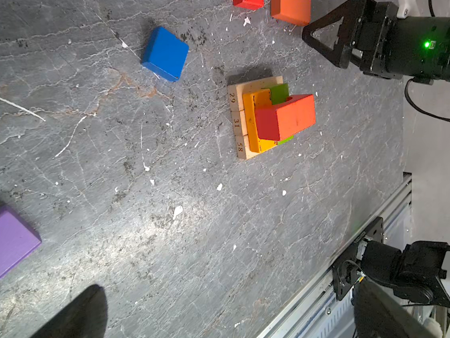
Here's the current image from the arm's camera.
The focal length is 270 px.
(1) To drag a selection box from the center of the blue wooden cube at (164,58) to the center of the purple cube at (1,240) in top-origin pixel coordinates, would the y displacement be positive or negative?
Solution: positive
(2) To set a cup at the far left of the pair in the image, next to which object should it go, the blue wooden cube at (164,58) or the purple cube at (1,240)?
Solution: the purple cube
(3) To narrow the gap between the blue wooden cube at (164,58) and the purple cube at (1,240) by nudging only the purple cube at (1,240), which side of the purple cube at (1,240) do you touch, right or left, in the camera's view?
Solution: left
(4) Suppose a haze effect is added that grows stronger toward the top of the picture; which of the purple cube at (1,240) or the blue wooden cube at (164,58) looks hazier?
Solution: the blue wooden cube
